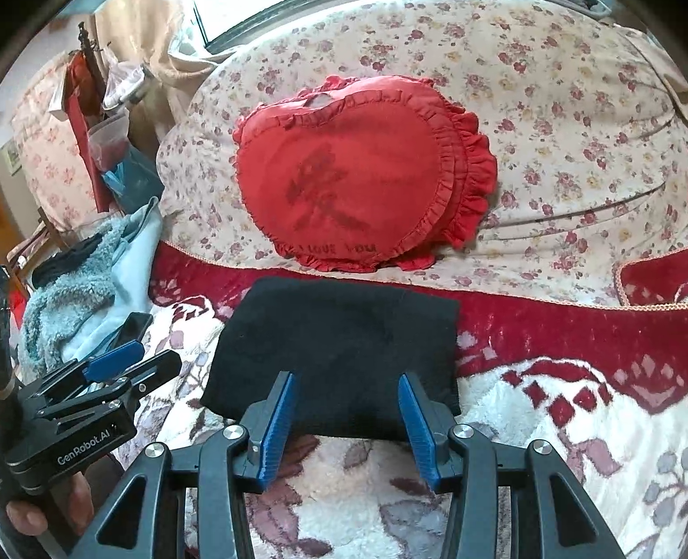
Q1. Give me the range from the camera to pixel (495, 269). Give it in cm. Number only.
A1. 39.4

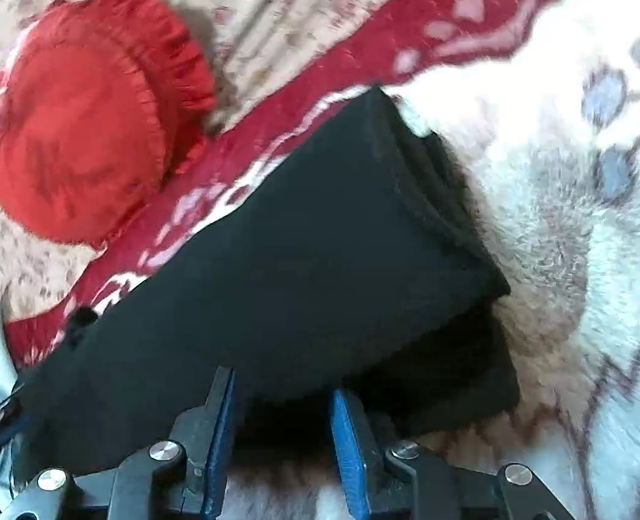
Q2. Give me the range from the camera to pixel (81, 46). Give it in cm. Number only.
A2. 30.4

